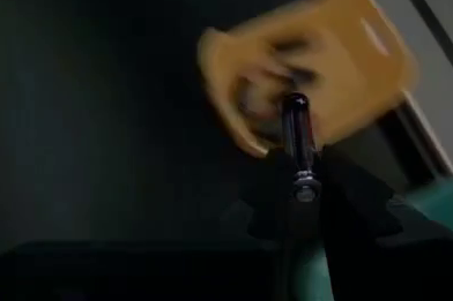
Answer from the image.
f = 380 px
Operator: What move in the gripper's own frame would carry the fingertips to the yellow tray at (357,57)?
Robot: right by 77 mm, down by 30 mm, forward by 236 mm
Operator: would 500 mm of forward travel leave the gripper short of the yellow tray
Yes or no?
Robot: no
